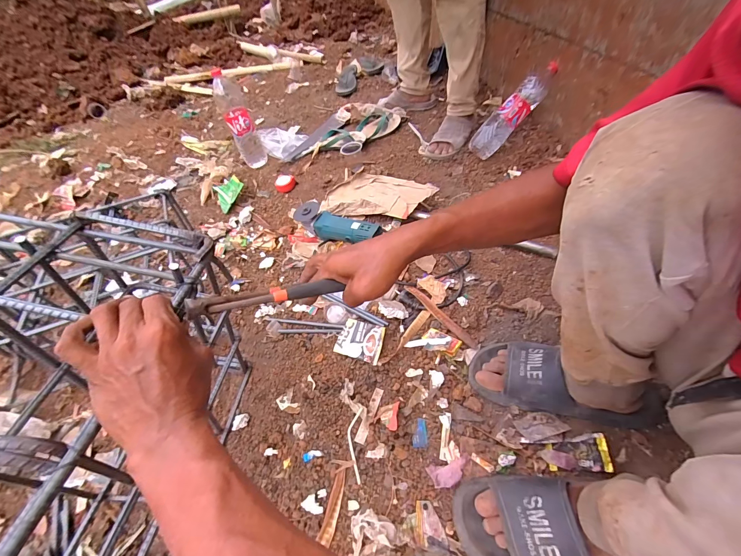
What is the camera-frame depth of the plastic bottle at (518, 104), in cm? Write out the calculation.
Edge pixels: (557, 61), (474, 155)
Physical span across the line of sight ≈ 39.4 cm
Span in the image = √((557 - 474)² + (155 - 61)²) = 125 px
Focal length ≈ 320 px
Distance = focal length · physical span / span in the image = 320 · 39.4 / 125 = 100.9 cm
